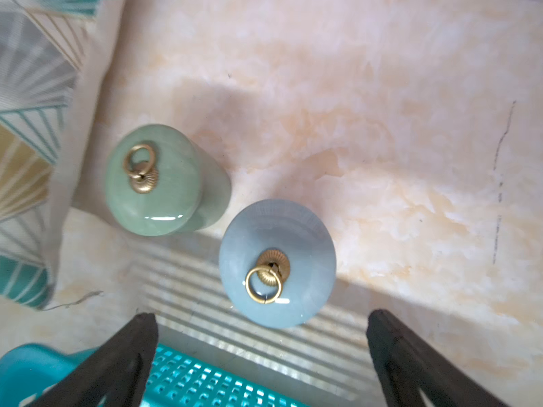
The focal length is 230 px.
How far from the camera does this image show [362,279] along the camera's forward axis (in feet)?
0.760

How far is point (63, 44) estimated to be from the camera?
0.188 metres

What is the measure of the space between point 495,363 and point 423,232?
12.1 centimetres

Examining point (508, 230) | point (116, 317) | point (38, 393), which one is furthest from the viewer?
point (116, 317)

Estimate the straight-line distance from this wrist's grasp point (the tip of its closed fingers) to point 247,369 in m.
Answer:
0.174

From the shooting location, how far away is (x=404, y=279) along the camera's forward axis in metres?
0.229

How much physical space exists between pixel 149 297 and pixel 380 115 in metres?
0.308

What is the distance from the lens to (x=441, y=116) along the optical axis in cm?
23.8

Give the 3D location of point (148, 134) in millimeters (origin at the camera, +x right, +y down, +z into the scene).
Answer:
(-91, -47, 162)

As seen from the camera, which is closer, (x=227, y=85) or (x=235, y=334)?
(x=235, y=334)

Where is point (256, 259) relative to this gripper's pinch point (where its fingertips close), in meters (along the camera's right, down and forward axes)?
(-0.005, -0.016, 0.053)

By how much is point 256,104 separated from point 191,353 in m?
0.259

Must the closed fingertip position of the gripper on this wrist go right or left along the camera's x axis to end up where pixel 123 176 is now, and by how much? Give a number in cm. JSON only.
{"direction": "left", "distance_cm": 10.5}

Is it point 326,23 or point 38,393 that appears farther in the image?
point 326,23

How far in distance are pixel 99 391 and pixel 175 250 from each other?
189 mm

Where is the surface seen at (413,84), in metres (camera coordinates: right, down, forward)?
(0.146, -0.115, 0.242)

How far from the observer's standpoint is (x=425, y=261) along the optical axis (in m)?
0.228

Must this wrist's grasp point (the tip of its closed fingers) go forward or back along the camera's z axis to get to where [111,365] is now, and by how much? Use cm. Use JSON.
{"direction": "back", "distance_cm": 2.5}

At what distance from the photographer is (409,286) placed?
0.228m

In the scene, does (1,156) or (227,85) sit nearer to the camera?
(1,156)

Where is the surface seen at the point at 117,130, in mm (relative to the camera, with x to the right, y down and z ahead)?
(-187, -82, 264)

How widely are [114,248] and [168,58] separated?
22.0 cm

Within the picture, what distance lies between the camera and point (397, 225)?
0.764ft

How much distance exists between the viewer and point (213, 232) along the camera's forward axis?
247mm

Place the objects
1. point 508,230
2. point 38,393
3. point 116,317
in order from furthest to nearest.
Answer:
point 116,317 > point 508,230 > point 38,393

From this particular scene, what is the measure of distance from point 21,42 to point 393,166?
1.104ft

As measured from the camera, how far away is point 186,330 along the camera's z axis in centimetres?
24.0
